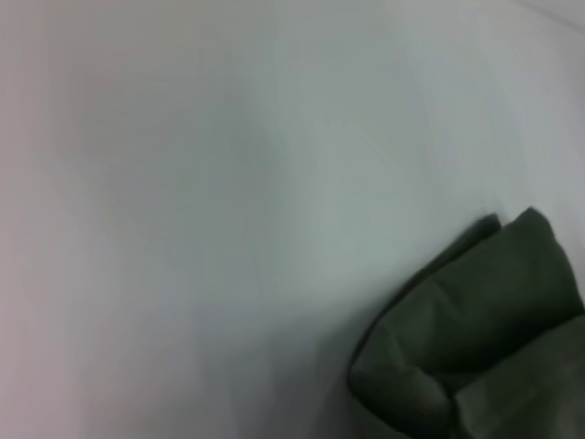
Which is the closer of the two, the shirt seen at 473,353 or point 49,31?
Closer: point 49,31
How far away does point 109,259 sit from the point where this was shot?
201 mm or so.
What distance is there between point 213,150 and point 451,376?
Approximately 145 mm.
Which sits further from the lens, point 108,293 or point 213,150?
Point 213,150 sits farther back.
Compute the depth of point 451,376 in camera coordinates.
Close to 279 mm.
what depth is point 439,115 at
362 mm, roughly.
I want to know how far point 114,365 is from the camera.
Roughly 191 mm from the viewpoint.
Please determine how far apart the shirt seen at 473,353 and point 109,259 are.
My estimate is 182 mm.
